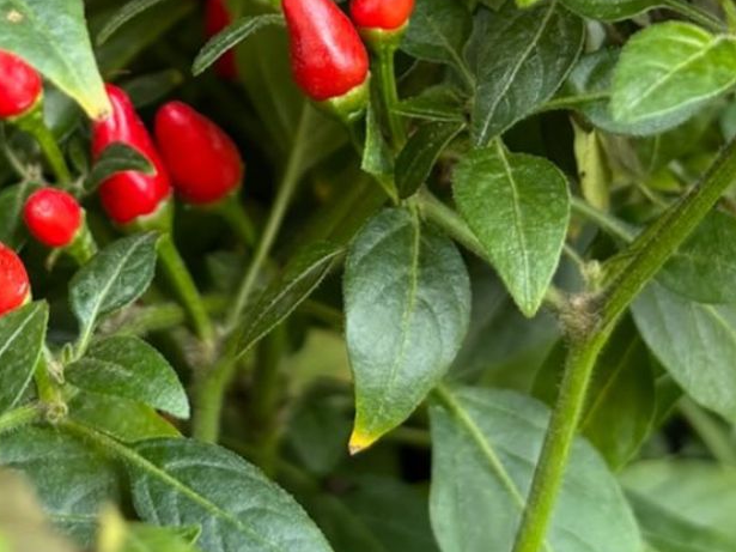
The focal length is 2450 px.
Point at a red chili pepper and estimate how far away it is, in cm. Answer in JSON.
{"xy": [128, 184], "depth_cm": 47.6}
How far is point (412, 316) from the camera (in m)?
0.430
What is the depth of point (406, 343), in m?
0.430
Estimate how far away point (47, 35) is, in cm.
38.3
